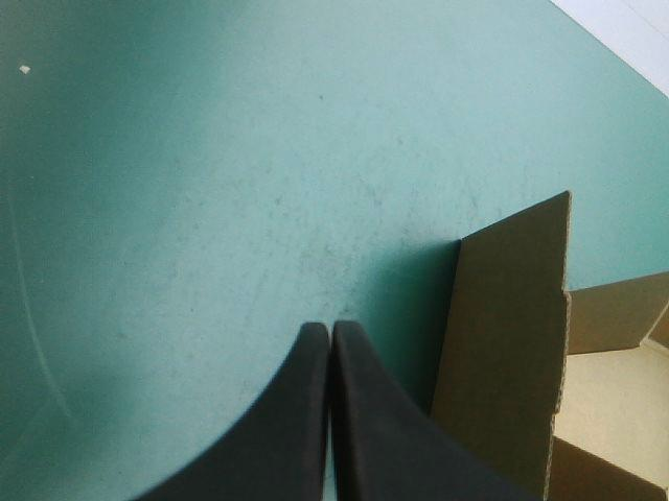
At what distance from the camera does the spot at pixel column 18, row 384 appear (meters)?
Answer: 0.233
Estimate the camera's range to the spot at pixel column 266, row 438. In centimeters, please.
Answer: 7.2
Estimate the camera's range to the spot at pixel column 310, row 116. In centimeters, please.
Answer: 34.9
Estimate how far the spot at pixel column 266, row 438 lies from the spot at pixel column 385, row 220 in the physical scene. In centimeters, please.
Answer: 28.8
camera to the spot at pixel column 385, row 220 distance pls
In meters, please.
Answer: 0.355
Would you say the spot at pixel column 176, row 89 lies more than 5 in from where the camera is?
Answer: yes
